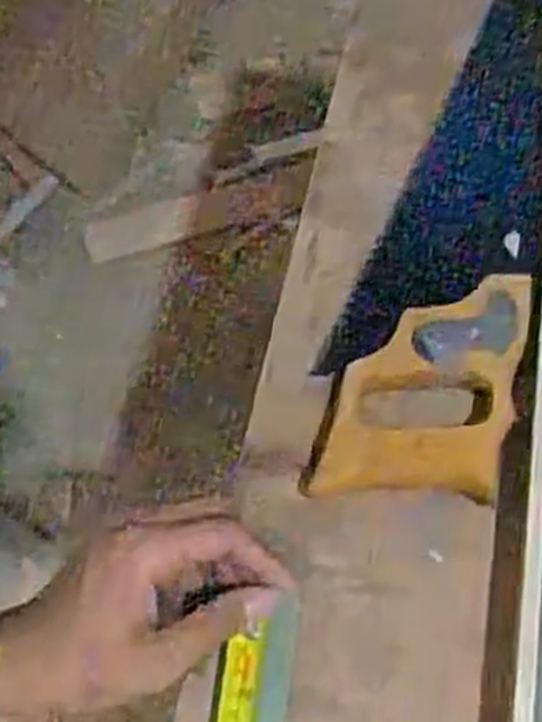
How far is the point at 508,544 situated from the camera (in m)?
0.52

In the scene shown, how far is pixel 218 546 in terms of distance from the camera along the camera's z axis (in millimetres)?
494

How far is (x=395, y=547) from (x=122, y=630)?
0.14 m

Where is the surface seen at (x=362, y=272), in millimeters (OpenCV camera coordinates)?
(53, -51, 617)

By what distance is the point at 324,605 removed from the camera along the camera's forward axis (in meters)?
0.52

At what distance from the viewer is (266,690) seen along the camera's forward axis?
0.49 meters

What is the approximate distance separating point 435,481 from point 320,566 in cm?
7.2

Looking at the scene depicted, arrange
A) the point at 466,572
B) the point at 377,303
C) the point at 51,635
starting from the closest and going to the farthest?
the point at 51,635 < the point at 466,572 < the point at 377,303

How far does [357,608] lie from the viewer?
51.4cm

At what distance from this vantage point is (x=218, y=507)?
50.3 centimetres

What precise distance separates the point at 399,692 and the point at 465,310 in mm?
196

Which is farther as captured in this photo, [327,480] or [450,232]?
[450,232]

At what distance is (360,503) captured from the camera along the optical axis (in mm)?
535

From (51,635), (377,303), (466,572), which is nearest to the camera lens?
(51,635)

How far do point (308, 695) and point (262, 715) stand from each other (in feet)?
0.08

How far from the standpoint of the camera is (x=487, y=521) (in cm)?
52.6

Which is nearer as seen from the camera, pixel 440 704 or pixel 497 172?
pixel 440 704

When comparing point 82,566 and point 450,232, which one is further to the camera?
point 450,232

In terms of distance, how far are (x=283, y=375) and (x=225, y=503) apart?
9.1 centimetres

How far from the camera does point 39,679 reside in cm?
46.3

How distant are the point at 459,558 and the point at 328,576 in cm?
6.5

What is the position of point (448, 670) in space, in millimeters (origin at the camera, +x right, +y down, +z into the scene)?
(84, 146, 497)

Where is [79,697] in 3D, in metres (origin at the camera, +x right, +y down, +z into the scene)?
(-0.082, 0.145, 0.467)
